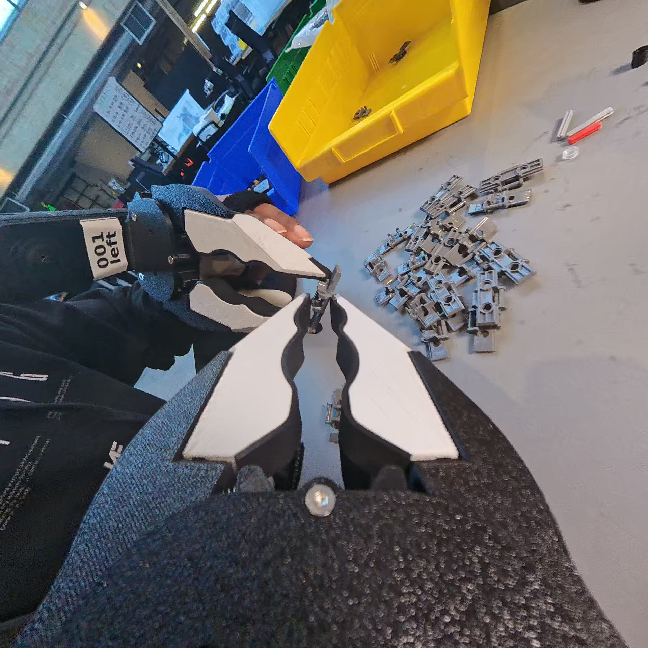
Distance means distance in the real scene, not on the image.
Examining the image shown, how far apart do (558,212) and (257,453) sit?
21.6 cm

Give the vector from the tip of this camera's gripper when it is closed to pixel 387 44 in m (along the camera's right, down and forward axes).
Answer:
(0.101, -0.427, 0.277)

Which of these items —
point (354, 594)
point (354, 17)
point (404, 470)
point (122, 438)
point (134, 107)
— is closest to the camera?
point (354, 594)

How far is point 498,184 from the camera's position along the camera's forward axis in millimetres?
198

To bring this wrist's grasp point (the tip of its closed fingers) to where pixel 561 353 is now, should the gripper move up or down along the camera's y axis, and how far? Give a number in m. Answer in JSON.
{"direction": "down", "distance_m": 0.029}

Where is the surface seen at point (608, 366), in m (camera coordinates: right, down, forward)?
(0.129, 0.019, 0.123)

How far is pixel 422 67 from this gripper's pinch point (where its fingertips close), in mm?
407

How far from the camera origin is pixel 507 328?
157 mm

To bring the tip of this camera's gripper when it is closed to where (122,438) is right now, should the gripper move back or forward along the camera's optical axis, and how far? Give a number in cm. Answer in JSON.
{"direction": "forward", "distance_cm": 10.2}

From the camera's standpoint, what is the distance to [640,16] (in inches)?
7.64

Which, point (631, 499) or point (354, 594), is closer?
point (354, 594)

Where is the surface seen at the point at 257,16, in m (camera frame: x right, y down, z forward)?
(-0.732, -3.361, 2.970)

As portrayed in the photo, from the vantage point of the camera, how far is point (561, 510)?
113 mm

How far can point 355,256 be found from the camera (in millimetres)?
276

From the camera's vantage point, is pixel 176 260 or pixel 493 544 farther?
pixel 176 260

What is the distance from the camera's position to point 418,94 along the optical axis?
0.798ft

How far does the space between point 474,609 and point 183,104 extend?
3.087 m

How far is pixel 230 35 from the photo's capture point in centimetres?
380.8

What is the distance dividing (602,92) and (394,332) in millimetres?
215

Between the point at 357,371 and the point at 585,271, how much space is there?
148 millimetres

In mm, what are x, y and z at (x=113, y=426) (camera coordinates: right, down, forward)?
(-200, 98, 259)

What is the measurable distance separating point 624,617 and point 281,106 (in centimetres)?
47.6

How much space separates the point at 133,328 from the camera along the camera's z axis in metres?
0.387

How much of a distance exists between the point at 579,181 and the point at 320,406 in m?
0.229

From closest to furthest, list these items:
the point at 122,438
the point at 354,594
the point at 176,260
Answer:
the point at 354,594 < the point at 176,260 < the point at 122,438

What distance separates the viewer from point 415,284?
0.201m
